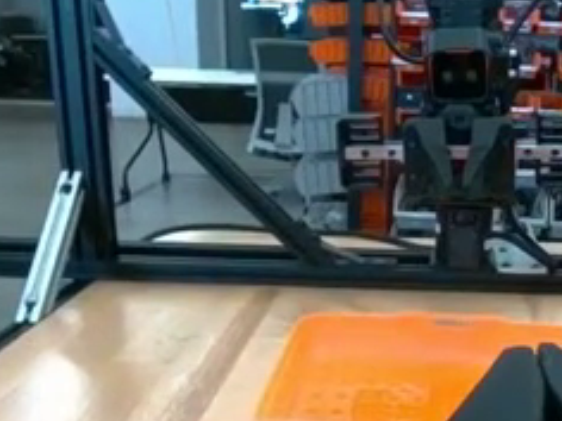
What's the distance from my viewpoint to the surface at 170,298?
A. 108.5 cm B. 49.7 cm C. 73.4 cm D. 160.2 cm
C.
Would you say the surface at 372,410 sits under 40 cm away from the camera?
A. Yes B. No
B.
Of the surface at 175,129 and the surface at 175,338, which has the smaller depth?
A. the surface at 175,129 B. the surface at 175,338
B.
What's the distance between the surface at 467,269 and the surface at 165,120?
A. 31.3 cm B. 15.1 cm
A.
What is the Euclidean distance between the surface at 175,338 and the surface at 372,410?
A. 12.8 cm B. 20.3 cm C. 8.0 cm D. 32.2 cm
B.
please estimate depth for the surface at 467,269
A. 72.4 cm B. 102.2 cm
A.
Does the surface at 129,319 fall at a range of less than 150 cm from the camera?
A. No B. Yes
B.
